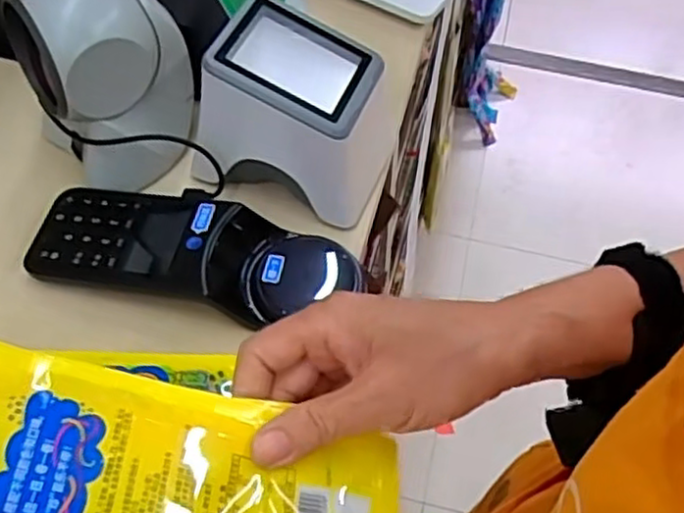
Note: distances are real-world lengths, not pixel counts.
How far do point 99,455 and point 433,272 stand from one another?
136.2cm

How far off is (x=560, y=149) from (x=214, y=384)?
1.51 metres

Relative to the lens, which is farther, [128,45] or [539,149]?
[539,149]

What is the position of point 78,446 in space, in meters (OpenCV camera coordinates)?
(-0.096, 0.069, 0.252)

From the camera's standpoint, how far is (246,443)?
0.29 metres

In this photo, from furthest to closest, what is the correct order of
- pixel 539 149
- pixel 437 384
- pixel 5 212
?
pixel 539 149 → pixel 5 212 → pixel 437 384

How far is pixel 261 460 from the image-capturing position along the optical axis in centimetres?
28.8

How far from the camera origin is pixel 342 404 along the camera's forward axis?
28.8cm

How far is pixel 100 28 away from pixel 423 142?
0.74 m

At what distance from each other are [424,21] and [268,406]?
434mm

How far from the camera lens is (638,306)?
0.31m

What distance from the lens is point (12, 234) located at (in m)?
0.49

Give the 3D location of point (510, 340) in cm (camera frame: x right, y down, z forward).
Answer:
(7.0, 3.5, 29.1)

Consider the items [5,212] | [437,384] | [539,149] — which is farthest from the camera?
[539,149]

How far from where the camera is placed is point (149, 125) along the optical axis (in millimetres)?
485

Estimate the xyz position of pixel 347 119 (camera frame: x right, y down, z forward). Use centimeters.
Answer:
(0.4, -8.7, 45.0)

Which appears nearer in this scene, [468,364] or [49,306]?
[468,364]

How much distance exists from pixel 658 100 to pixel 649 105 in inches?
1.58

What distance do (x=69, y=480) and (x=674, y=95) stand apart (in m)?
1.92

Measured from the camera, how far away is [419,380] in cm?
28.5

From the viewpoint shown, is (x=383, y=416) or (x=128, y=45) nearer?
(x=383, y=416)

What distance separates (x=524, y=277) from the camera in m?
1.57

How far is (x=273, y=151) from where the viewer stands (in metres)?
0.47
